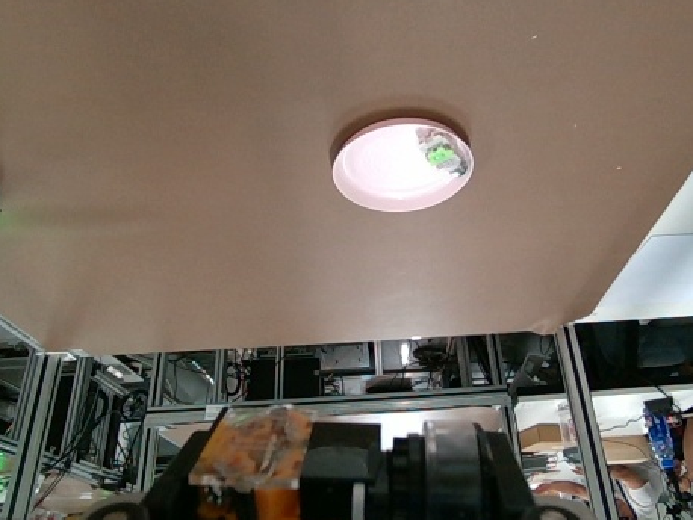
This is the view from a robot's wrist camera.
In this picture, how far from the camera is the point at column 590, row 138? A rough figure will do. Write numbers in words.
seven hundred thirty-four millimetres
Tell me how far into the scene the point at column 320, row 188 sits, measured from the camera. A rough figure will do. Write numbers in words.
eight hundred seventeen millimetres
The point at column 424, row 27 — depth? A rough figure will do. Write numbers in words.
five hundred eighty millimetres
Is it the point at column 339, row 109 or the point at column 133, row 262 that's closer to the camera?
the point at column 339, row 109
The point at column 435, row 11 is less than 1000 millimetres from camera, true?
yep
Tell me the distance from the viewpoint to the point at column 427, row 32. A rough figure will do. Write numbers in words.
five hundred eighty-six millimetres
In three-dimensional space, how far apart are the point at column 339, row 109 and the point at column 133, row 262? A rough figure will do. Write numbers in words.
four hundred eighty-nine millimetres
